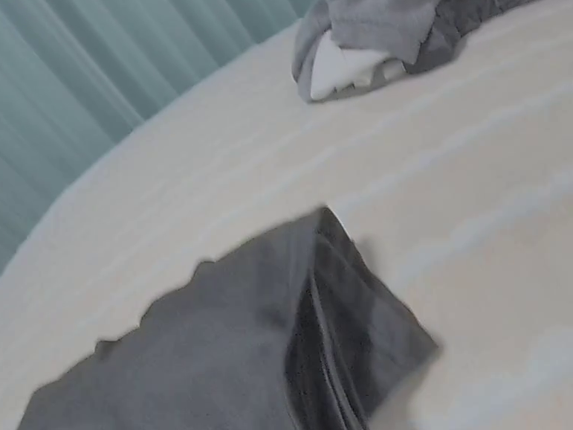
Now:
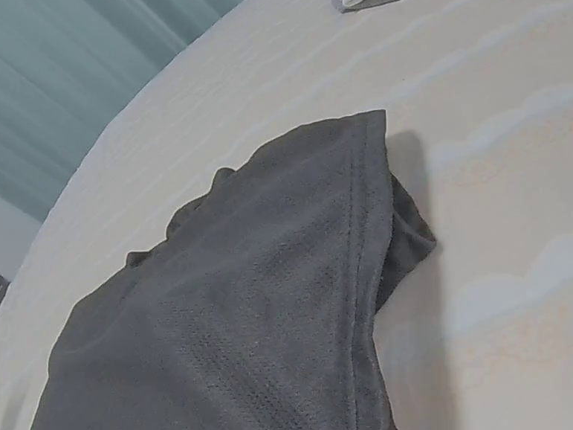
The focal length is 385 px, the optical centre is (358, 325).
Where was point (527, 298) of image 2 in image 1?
[525, 392]
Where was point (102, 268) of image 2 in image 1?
[63, 349]
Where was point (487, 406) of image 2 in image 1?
out of view
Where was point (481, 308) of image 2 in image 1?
[483, 403]
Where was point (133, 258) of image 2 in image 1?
[102, 345]
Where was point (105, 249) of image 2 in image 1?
[64, 328]
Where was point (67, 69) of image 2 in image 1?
[23, 134]
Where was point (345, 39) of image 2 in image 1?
[314, 131]
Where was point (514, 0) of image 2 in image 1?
[478, 101]
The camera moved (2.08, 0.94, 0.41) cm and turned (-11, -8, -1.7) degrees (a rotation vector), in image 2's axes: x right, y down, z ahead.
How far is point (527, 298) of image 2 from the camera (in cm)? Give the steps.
Match in image 1: (525, 392)
Lens distortion: too large to triangulate
Depth ≈ 11.0 cm
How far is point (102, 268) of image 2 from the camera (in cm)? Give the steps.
Match in image 1: (63, 349)
Lens distortion: too large to triangulate
Depth ≈ 35.9 cm
